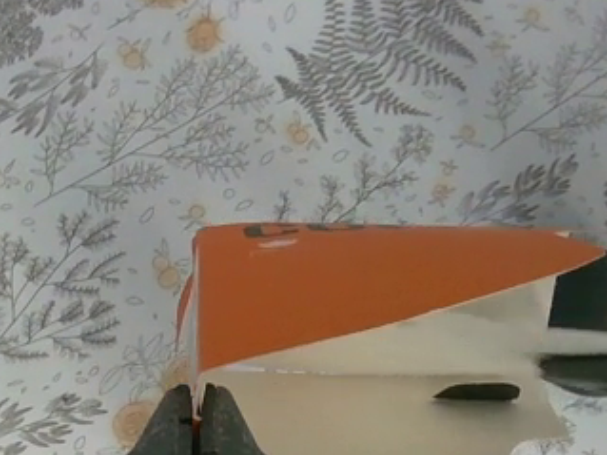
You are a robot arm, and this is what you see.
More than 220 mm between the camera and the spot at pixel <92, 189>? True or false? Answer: True
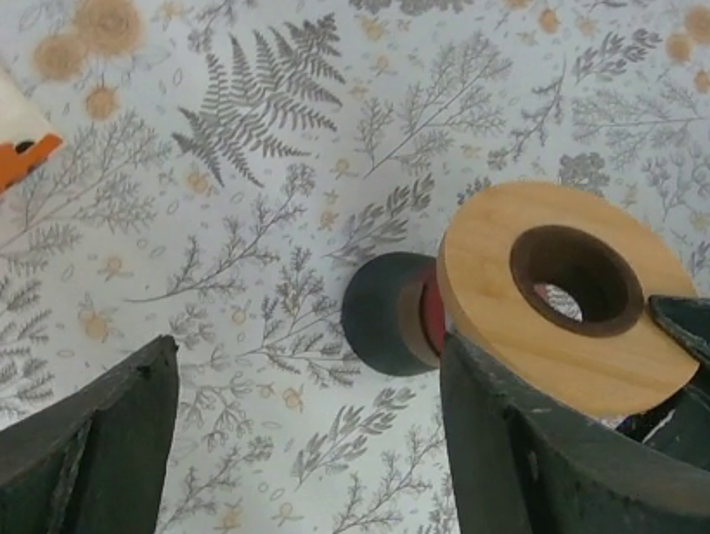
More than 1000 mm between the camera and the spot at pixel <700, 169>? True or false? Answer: False
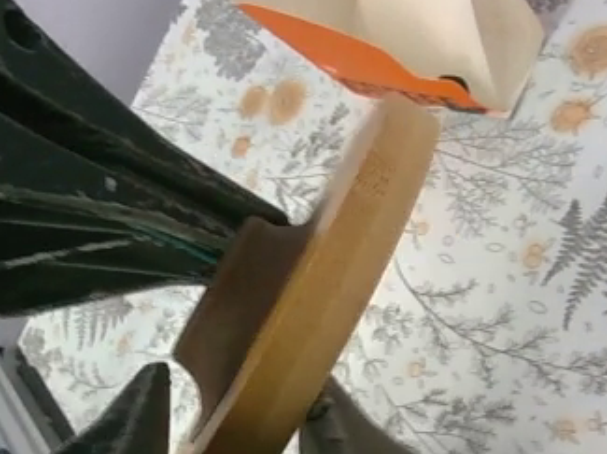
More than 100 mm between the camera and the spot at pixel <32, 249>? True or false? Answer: True
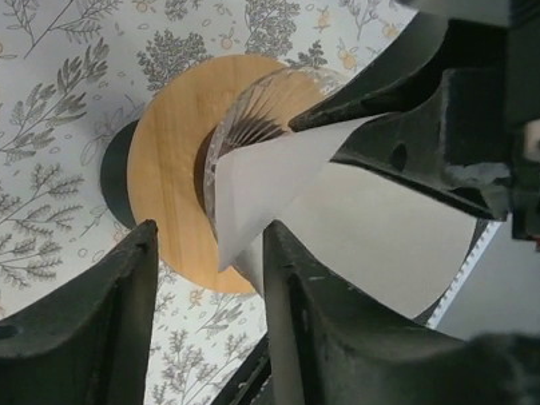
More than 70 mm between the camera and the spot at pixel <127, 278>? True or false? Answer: True
